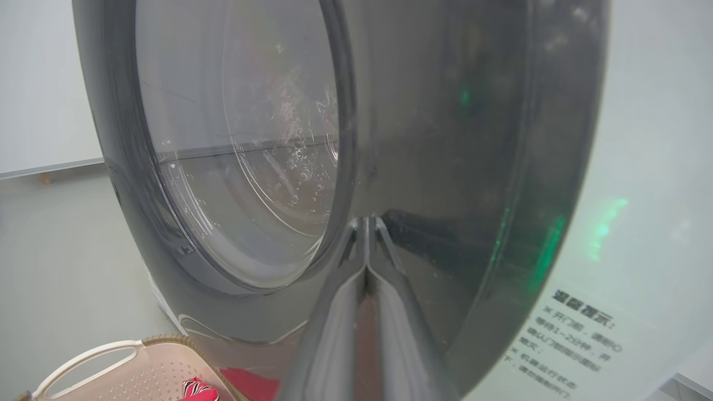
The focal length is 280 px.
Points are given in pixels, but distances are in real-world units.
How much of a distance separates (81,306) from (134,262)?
0.511ft

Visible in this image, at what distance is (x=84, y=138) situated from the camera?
2.853 ft

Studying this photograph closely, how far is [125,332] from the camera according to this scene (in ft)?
1.71

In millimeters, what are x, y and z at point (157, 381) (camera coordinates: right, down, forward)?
(-283, 266, 382)

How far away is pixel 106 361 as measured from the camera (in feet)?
1.19

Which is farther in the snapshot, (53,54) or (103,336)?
(53,54)

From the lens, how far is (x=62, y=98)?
0.78 m

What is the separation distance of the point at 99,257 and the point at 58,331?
22.5 cm

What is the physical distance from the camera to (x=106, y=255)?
2.242 ft

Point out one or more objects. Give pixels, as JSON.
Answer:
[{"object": "washing machine door", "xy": [445, 140]}]

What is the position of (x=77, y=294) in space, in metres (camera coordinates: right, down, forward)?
(-0.600, 0.209, 0.568)

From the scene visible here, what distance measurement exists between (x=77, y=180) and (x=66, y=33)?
0.49m

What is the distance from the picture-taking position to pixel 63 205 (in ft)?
2.65

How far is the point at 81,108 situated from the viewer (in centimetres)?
82.9

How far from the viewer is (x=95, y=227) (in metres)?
0.76

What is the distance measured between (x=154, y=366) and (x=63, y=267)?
47.3 centimetres
